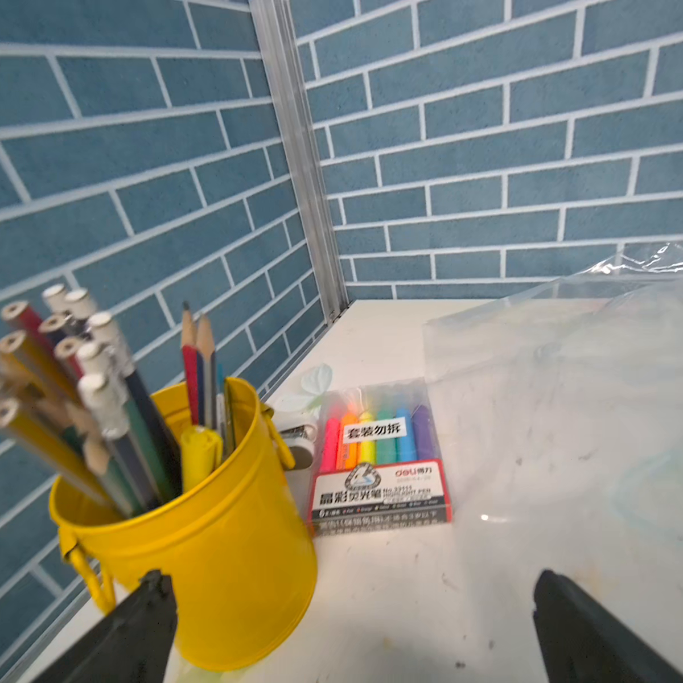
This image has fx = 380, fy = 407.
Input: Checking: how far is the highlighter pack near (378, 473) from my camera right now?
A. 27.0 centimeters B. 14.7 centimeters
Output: A
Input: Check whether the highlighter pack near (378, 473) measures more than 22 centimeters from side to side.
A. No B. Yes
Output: A
